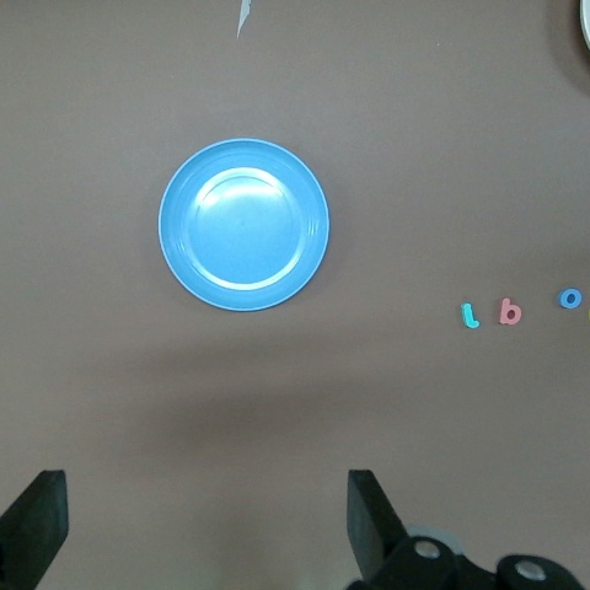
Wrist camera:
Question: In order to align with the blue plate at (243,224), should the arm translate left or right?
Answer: Confirmed: right.

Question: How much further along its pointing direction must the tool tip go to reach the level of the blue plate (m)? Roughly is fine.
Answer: Close to 0.41 m.

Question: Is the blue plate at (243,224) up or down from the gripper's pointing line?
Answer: It's up in the gripper's frame.

